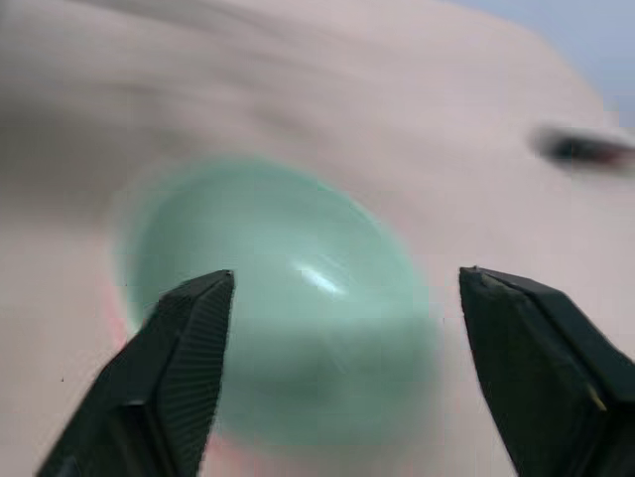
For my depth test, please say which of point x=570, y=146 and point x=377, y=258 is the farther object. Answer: Point x=570, y=146 is the more distant one.
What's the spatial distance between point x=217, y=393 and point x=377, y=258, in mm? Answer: About 157 mm, straight-line.
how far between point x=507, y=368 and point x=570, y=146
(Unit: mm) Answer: I'd say 448 mm.
